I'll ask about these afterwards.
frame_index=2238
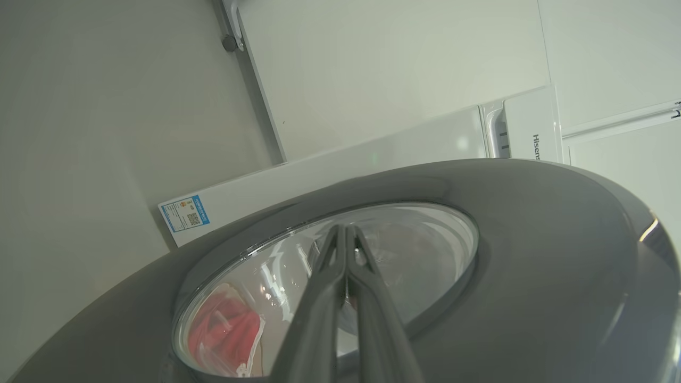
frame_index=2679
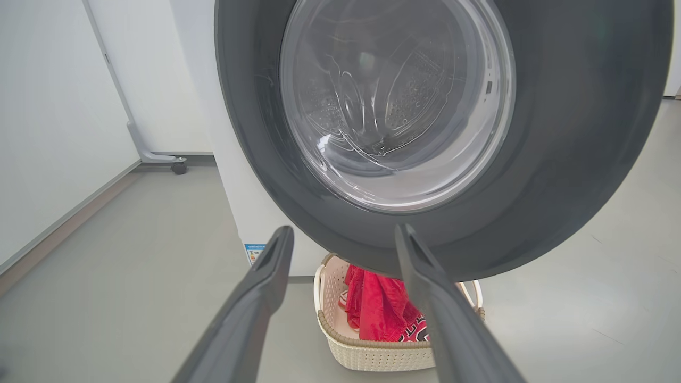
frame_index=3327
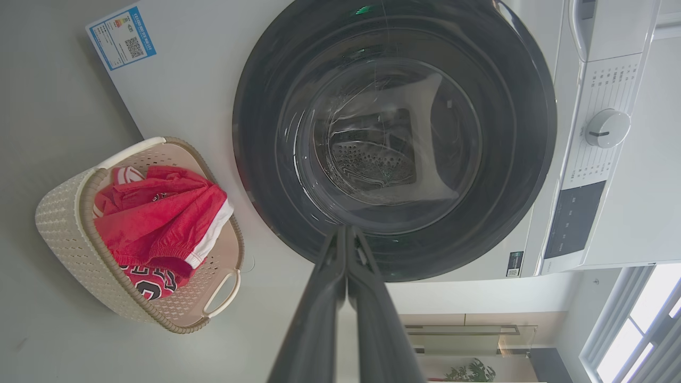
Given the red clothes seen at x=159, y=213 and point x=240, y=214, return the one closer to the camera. the red clothes seen at x=159, y=213
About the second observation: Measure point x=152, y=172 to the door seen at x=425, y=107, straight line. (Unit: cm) approx. 109.4 centimetres
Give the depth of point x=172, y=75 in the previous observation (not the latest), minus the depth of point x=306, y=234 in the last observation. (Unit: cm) 44.7 centimetres
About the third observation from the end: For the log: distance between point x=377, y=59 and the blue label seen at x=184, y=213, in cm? approx. 80.8 centimetres
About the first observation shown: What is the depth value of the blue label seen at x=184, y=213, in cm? approx. 56.1 centimetres
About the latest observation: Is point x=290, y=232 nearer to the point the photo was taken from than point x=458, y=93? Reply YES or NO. NO
